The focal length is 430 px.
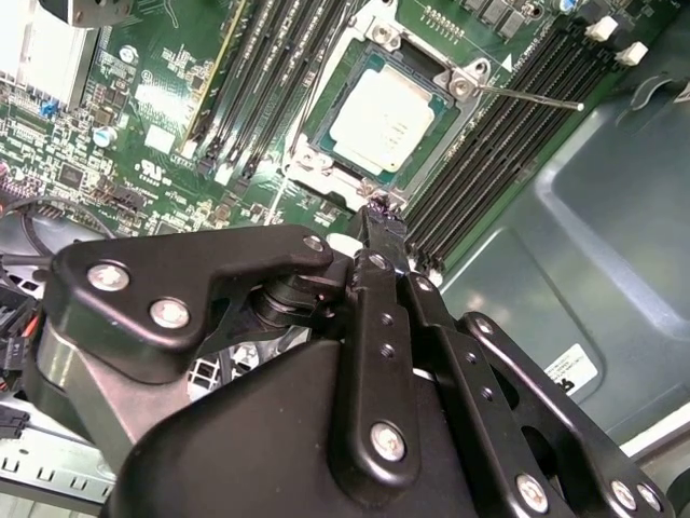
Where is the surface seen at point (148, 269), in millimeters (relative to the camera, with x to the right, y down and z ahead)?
(-35, 2, 76)

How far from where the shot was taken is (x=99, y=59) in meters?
0.203

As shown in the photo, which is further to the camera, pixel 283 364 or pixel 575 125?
pixel 575 125

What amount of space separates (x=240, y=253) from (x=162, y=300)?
2.6cm

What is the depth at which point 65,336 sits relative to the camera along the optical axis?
67mm

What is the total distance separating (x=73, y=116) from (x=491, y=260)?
23.7 cm

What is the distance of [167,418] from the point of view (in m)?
0.060

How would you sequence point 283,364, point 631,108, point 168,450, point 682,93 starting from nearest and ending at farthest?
point 168,450 → point 283,364 → point 682,93 → point 631,108

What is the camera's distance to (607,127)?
214 millimetres

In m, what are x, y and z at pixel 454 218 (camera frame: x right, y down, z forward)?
(0.065, -0.022, 0.250)

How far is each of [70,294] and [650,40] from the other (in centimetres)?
25.8

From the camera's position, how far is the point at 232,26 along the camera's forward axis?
0.185m

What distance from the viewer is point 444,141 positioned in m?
0.226

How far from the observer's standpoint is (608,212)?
18.9cm

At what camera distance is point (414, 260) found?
0.827 feet

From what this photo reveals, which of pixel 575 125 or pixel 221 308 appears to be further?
pixel 575 125

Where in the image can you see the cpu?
(384, 113)

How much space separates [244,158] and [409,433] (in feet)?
0.622
